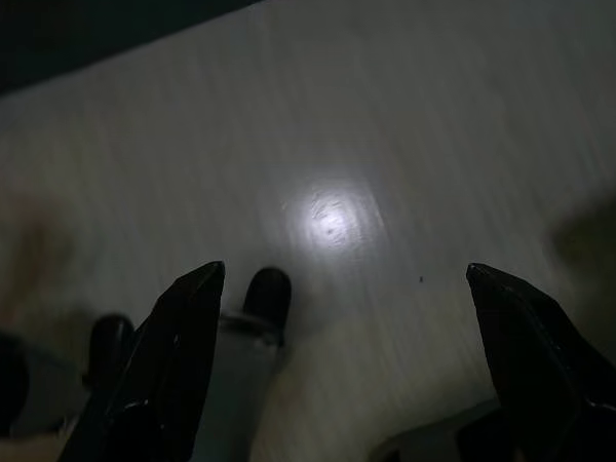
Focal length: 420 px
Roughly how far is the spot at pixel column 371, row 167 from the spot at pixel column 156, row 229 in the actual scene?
approx. 36.4 cm
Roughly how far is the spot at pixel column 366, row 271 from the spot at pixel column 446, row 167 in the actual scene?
approx. 21.7 cm
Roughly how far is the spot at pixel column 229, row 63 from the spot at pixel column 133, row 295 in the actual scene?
approx. 41.4 cm
